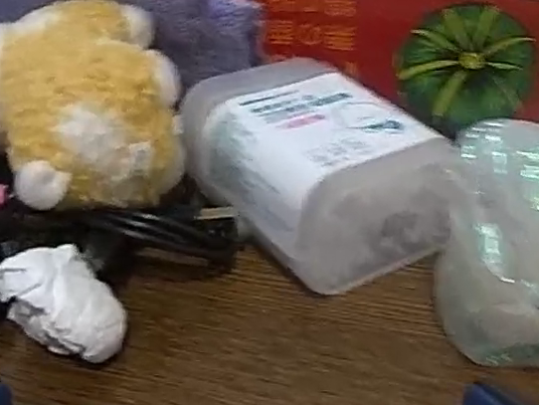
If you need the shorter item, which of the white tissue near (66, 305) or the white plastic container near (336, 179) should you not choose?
The white plastic container.
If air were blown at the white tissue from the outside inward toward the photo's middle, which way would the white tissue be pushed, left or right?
Right.
